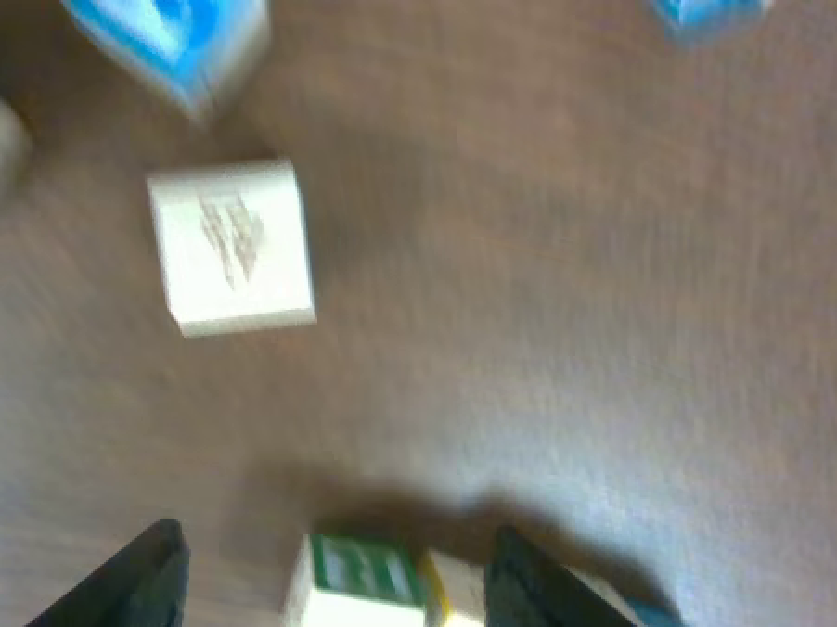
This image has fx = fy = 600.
If x-coordinates increased from the right edge toward the left edge, would the green-topped block at (357, 592) have a higher x-coordinate than the cream block at (231, 249)?
[a] no [b] yes
Answer: [a] no
Sweeping the cream block at (231, 249) farther from the green-topped block at (357, 592): fingers go on which side of the cream block at (231, 249), right or left, in the camera view?
[a] right [b] left
Answer: [a] right
